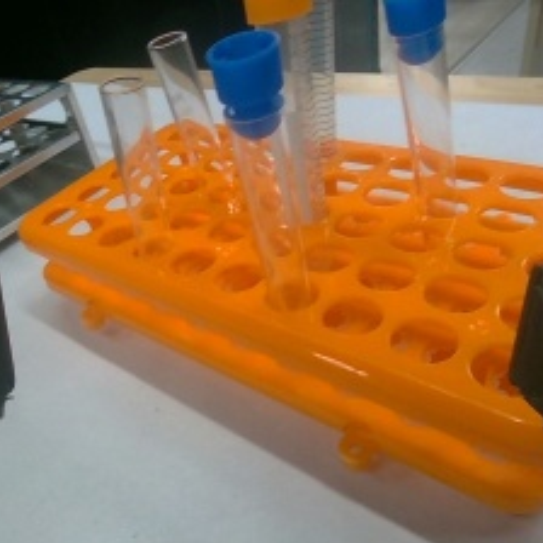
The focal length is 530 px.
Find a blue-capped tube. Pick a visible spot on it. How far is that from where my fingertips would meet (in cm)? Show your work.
Where the fingertips would meet: pixel (264, 321), depth ≈ 11.2 cm
Blue-capped tube: pixel (418, 44), depth ≈ 15.1 cm
Forward = object depth - fingertip depth = 15.1 - 11.2 = 3.9 cm
Right of the fingertips ≈ 4.8 cm
Down from the fingertips ≈ -7.7 cm
Total distance = √(forward² + right² + down²) = √(3.9² + 4.8² + (-7.7)²) = 9.9 cm
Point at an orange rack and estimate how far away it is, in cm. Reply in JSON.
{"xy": [384, 359], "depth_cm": 14.6}
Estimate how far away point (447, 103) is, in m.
0.169
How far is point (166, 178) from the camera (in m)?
0.266
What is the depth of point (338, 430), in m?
0.172
